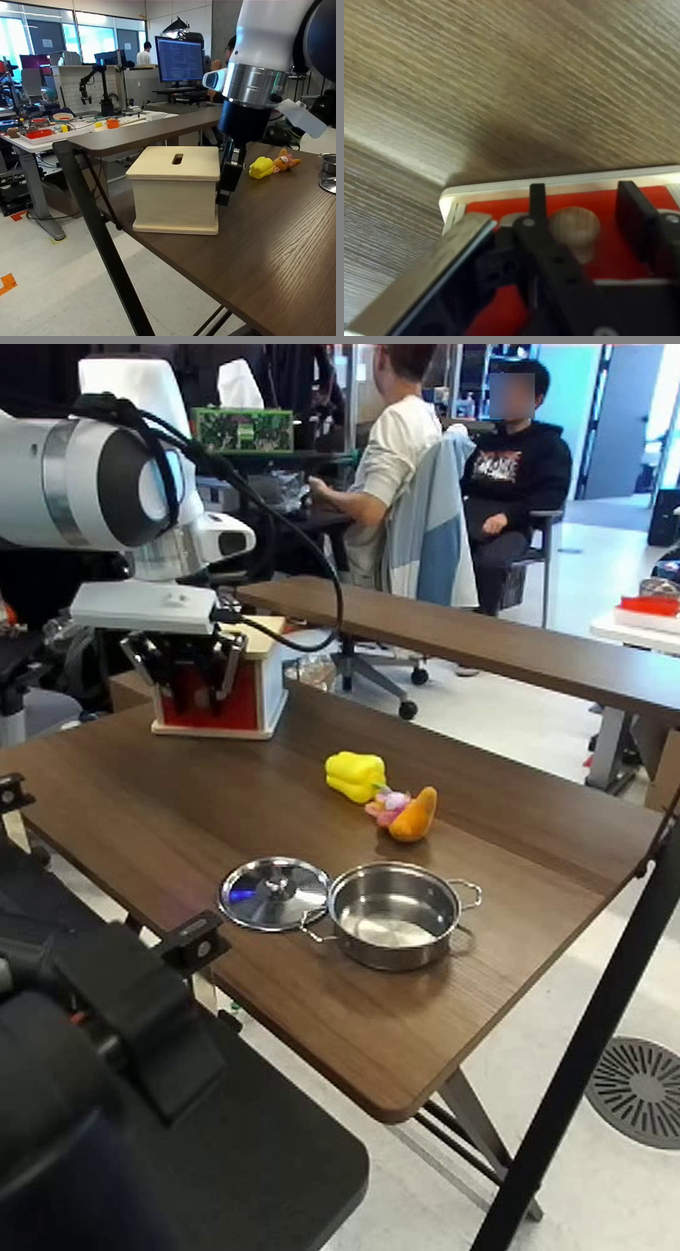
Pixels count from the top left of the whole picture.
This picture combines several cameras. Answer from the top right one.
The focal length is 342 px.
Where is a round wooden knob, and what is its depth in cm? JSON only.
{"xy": [576, 227], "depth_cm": 15.9}
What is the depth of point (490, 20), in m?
0.163
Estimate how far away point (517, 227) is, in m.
0.123
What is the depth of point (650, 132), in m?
0.191
